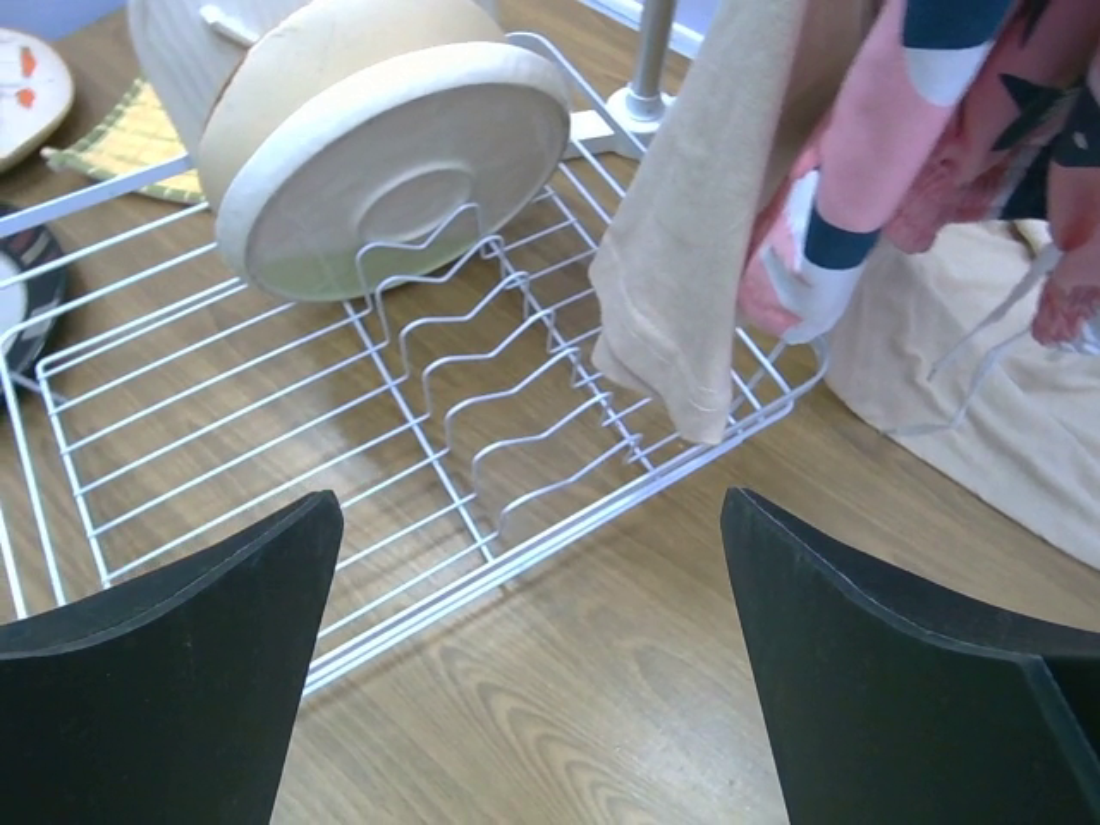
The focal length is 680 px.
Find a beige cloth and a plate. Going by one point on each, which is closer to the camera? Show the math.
Beige cloth: at (774, 59), depth ≈ 15.9 cm
Plate: at (437, 129), depth ≈ 32.6 cm
Comparison: 15.9 < 32.6
Answer: beige cloth
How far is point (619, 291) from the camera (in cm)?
25.3
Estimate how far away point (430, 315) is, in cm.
47.3
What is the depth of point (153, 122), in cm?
56.1
